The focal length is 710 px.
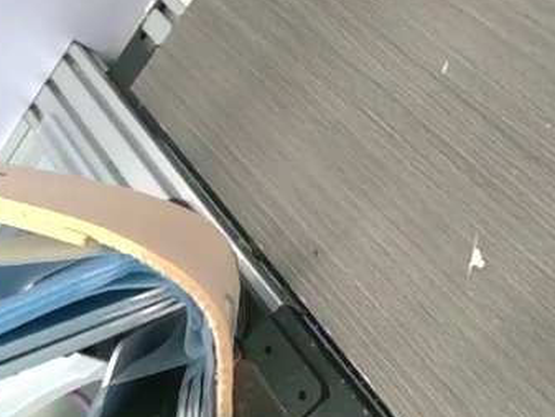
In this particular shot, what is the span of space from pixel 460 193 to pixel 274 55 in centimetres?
18.0

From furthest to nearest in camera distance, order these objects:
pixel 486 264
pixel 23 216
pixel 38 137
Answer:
pixel 38 137 > pixel 486 264 > pixel 23 216

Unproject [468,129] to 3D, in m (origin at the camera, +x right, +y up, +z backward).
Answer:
(0.112, 0.046, -0.441)

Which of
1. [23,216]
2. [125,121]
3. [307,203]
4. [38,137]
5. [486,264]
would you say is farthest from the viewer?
[38,137]

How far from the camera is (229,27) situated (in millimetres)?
564

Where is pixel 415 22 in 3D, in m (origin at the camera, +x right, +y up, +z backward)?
(0.086, 0.117, -0.477)

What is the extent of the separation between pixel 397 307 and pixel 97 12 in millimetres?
408

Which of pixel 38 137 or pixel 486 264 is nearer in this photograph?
pixel 486 264

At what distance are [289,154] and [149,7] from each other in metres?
0.26

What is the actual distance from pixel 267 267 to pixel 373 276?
0.09 m

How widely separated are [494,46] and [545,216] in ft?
0.35

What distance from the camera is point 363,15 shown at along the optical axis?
0.50m

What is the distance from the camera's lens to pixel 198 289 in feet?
0.33

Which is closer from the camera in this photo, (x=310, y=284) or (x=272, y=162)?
(x=310, y=284)

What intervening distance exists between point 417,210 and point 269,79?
0.513 feet

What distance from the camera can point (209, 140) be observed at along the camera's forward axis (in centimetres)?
55.2

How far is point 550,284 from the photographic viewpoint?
1.300 ft

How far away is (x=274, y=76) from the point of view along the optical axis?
1.741 feet

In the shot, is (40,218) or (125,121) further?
(125,121)

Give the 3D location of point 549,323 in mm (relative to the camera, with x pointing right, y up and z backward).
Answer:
(145, -63, -391)

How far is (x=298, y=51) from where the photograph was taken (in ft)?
1.72

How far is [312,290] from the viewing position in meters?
0.47

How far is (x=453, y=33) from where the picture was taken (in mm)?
461
